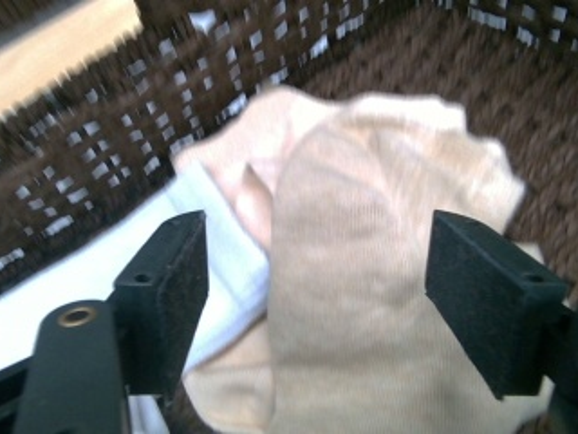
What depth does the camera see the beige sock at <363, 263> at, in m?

0.122 m

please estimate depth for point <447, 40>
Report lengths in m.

0.199 m

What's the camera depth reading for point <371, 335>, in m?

0.117 m

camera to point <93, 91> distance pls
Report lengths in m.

0.136 m

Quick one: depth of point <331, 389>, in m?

0.116 m

